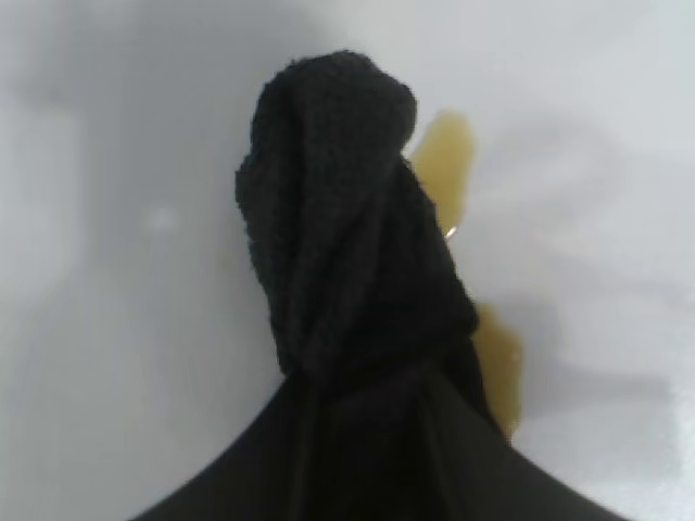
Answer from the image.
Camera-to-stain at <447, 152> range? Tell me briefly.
It's roughly 13.7 centimeters from the lens.

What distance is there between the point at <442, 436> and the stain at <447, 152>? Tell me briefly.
It's about 7.5 centimeters.

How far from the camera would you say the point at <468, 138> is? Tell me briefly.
It's roughly 13.6 centimeters from the lens.

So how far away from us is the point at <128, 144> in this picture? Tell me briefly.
Approximately 14.7 centimeters.

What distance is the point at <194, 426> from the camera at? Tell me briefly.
Estimated at 14.1 centimeters.

